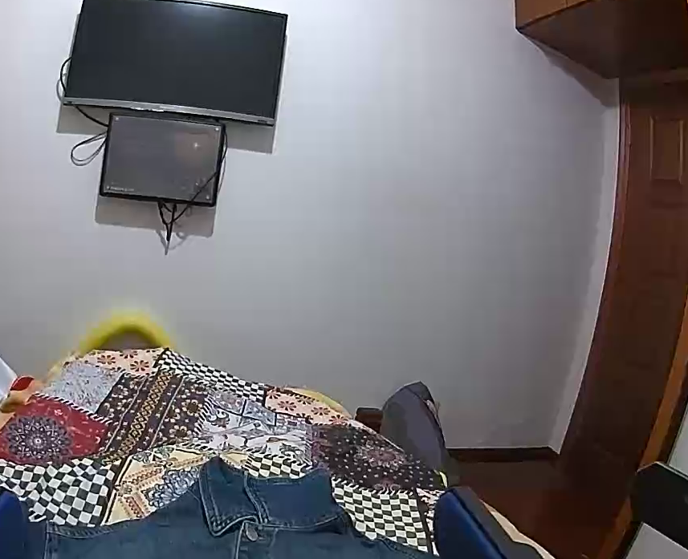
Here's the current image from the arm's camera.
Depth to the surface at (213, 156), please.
1.60m

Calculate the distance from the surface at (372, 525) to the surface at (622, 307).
2.01m

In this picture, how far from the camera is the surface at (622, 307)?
2.12m

